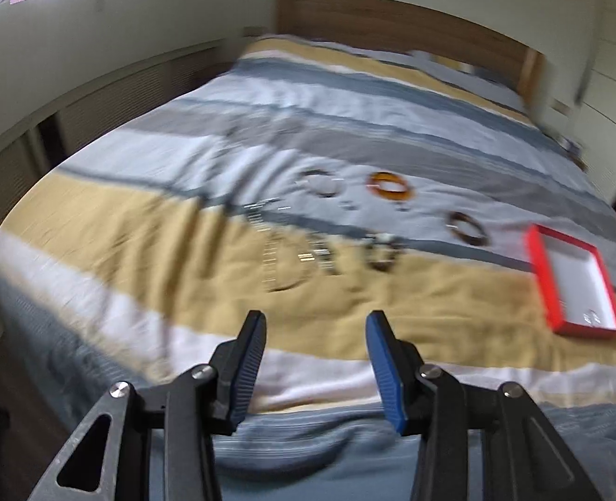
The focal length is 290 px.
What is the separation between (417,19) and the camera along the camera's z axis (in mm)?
1275

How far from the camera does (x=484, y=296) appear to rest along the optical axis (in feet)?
1.069

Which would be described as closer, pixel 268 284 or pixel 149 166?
pixel 268 284

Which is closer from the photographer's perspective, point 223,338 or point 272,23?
point 223,338

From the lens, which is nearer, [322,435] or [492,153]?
[322,435]

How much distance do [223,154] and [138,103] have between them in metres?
1.201

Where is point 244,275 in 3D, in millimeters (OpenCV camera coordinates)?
(-76, 29, 334)

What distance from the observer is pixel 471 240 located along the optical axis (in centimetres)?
40.3

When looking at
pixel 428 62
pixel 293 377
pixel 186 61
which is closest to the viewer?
pixel 293 377

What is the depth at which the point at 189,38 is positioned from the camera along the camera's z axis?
134.2cm

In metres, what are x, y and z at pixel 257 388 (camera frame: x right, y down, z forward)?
(-0.048, 0.130, 0.246)

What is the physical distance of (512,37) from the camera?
1.127 meters

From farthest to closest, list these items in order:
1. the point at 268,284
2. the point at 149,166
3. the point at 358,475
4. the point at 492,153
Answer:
the point at 492,153, the point at 149,166, the point at 268,284, the point at 358,475

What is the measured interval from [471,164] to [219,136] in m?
0.595

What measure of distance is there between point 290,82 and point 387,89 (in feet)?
1.347

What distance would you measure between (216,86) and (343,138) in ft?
1.927

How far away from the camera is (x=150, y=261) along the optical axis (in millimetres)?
324

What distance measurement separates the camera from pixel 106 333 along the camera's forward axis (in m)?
0.250

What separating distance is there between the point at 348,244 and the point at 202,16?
196.1 cm

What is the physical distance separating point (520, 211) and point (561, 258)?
0.139 metres

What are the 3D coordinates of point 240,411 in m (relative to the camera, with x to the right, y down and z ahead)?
(-0.020, 0.047, 0.073)

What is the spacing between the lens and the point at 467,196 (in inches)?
19.41

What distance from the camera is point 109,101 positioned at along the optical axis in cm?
99.4
